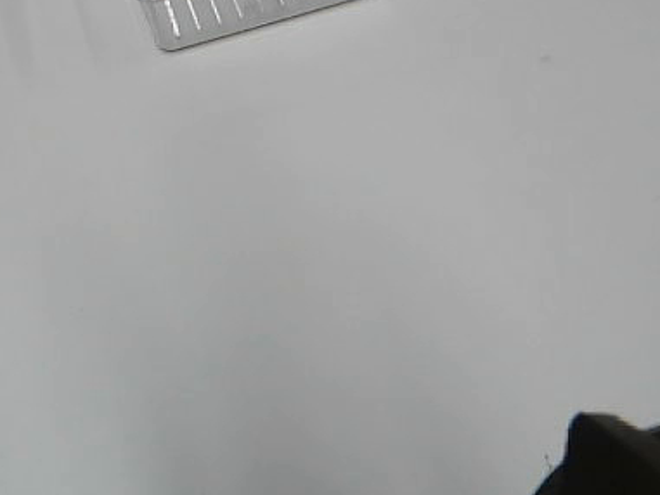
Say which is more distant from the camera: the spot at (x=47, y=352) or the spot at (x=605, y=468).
spot at (x=47, y=352)
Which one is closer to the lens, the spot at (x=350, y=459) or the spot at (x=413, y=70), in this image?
spot at (x=350, y=459)
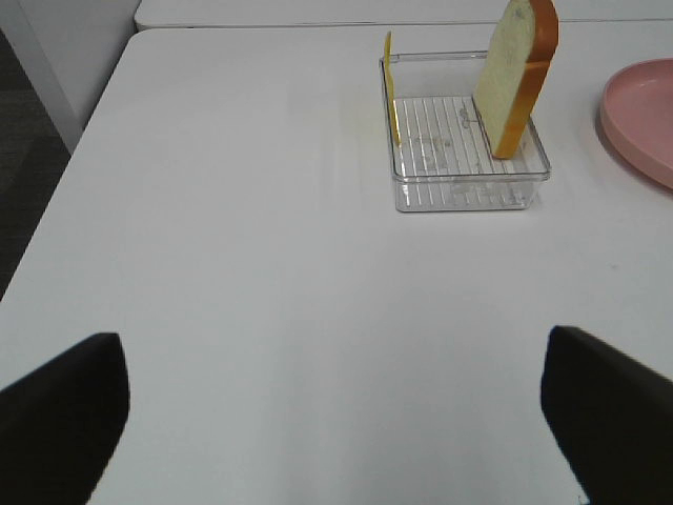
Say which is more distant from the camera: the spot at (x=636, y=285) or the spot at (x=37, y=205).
spot at (x=37, y=205)
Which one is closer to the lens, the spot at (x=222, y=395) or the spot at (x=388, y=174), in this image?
spot at (x=222, y=395)
